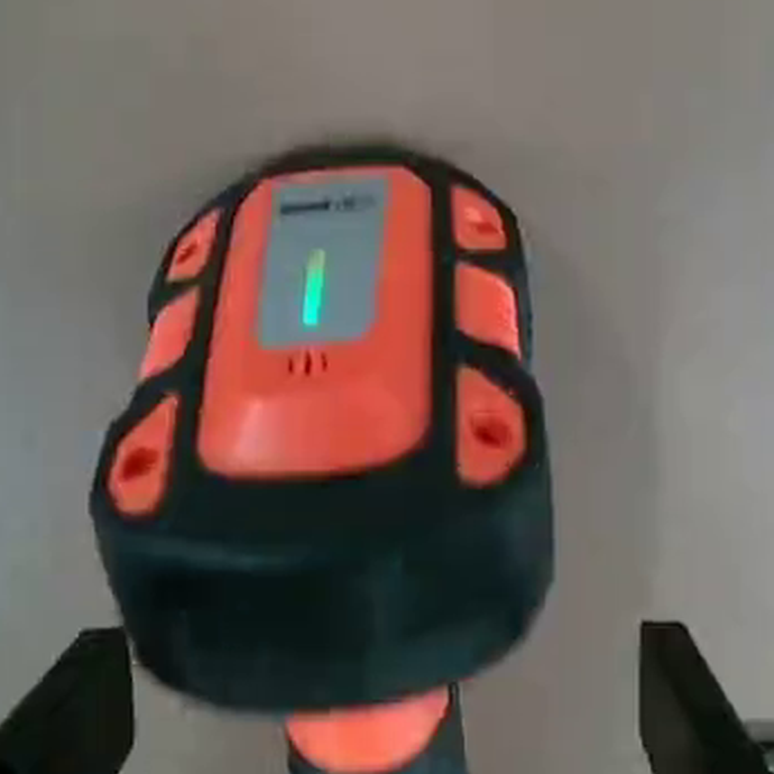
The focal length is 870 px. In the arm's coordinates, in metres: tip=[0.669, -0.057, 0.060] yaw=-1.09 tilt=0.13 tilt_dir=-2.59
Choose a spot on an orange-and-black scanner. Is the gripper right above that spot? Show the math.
Orange-and-black scanner: pixel (326, 492)
Going straight down, the gripper lands at: (392, 631)
Gap right in the image ≈ -0.006 m
Gap up in the image ≈ 0.043 m
Image right, in the arm's axes = (cos(yaw), sin(yaw)) = (cos(-1.09), sin(-1.09)) = (0.462, -0.887)
Image up, in the arm's axes = (-sin(yaw), cos(yaw)) = (0.887, 0.462)
Move = gap right × image right + gap up × image up = -0.006 × (0.462, -0.887) + 0.043 × (0.887, 0.462) = (0.035, 0.025) m
Goal = tip + move = (0.669, -0.057) + (0.035, 0.025) = (0.704, -0.032) m
Length of the move = √(0.035² + 0.025²) = 0.043 m
Lined up (within 0.02 m)? 0.043 ≥ 0.02, so no
